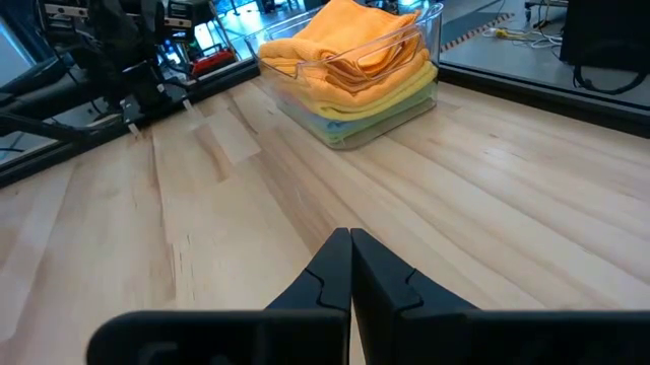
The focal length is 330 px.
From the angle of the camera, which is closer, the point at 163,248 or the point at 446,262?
the point at 446,262

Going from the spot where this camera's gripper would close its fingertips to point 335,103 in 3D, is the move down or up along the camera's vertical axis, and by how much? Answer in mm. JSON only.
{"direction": "up", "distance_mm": 102}

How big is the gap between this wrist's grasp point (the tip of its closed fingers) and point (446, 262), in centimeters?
14.5

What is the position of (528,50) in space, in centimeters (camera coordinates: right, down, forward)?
(155.5, -102.5, 248.7)

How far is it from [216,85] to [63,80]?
1.739 feet

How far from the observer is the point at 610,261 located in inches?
7.82

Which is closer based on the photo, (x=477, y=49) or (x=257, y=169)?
(x=257, y=169)

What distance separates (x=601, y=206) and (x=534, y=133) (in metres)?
0.105

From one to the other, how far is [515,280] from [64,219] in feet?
1.654

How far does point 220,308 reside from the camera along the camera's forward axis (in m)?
0.246

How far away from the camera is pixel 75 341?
257mm

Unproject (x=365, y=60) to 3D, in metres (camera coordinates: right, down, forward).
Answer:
(0.042, -0.130, 0.344)

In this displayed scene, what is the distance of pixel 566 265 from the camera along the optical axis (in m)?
0.204

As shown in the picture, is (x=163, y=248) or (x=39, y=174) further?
(x=39, y=174)

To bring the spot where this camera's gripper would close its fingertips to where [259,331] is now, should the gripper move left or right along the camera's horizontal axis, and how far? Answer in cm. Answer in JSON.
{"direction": "left", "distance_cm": 1.8}

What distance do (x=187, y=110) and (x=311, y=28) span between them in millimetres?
321

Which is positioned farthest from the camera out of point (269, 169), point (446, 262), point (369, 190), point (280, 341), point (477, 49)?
point (477, 49)

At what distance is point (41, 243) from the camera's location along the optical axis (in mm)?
388

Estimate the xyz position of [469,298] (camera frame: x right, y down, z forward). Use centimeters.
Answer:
(9.0, 7.1, 20.3)

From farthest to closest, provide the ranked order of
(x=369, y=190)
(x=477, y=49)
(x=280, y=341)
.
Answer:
(x=477, y=49), (x=369, y=190), (x=280, y=341)

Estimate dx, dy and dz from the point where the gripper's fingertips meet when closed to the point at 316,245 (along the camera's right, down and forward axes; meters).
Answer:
(-0.018, 0.032, 0.163)

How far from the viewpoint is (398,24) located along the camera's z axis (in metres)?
0.355

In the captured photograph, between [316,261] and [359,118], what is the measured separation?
294 mm

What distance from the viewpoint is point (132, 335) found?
3.5 cm

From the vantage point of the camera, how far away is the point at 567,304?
0.186 meters

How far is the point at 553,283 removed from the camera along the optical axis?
0.197 m

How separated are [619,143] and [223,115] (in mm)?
523
